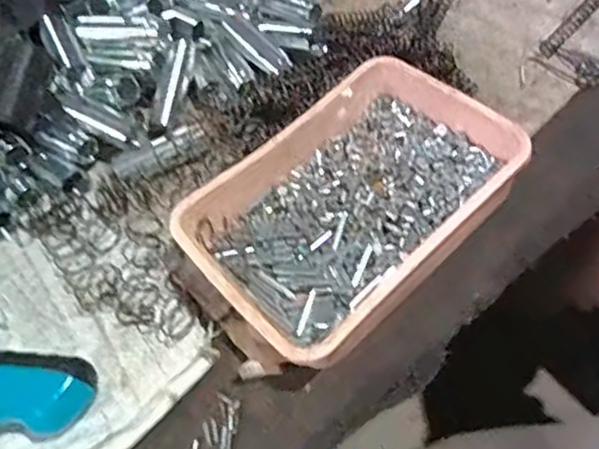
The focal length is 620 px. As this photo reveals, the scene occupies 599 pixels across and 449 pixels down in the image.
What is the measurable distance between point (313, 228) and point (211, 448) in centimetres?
14.5

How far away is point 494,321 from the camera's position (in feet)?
2.941

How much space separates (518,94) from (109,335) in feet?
1.080

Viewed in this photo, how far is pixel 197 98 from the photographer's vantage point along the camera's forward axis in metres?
0.492

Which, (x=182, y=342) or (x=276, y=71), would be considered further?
(x=276, y=71)

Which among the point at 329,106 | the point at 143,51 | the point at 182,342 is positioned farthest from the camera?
the point at 143,51

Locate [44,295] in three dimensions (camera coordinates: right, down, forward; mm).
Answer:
(-170, 47, 435)

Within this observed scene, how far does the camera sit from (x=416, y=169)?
1.355 ft

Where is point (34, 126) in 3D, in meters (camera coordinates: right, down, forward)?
(-0.195, -0.073, 0.476)

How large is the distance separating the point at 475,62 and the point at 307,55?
0.133 meters

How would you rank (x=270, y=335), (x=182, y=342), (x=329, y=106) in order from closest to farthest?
1. (x=270, y=335)
2. (x=182, y=342)
3. (x=329, y=106)

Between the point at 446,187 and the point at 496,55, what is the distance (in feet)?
0.478

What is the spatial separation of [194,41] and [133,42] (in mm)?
51

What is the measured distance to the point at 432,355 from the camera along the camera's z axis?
0.363 m

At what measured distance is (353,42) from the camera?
0.486m

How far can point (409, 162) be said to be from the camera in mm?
417

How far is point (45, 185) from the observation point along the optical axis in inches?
18.58

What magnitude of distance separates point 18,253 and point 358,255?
24.6 centimetres

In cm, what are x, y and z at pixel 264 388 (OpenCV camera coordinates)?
(-1.9, 9.4, 36.1)

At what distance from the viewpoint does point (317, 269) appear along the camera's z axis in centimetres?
38.9

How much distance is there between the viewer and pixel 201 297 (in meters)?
0.401

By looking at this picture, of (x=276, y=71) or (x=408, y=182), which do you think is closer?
(x=408, y=182)

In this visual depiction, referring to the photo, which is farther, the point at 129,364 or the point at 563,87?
the point at 563,87
